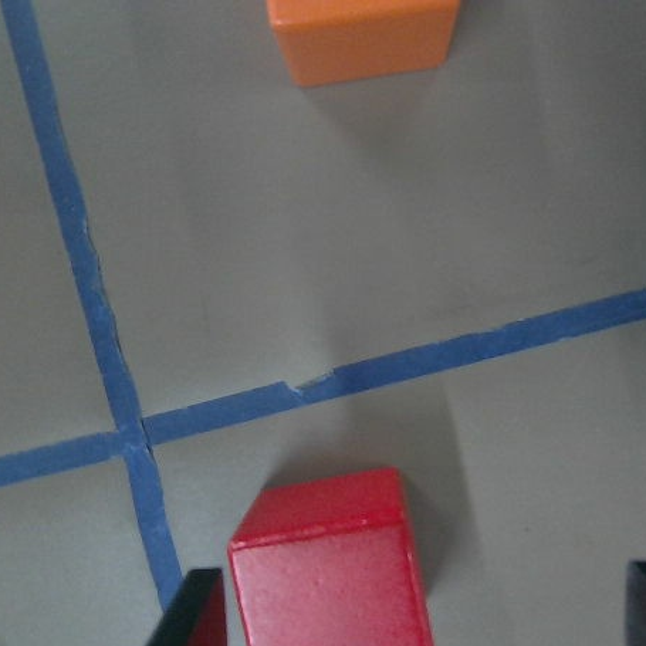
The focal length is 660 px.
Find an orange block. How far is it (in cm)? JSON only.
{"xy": [361, 36], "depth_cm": 17.9}
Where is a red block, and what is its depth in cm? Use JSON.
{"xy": [325, 577], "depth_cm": 17.2}
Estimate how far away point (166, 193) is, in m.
0.22
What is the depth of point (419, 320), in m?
0.22
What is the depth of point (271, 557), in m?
0.17
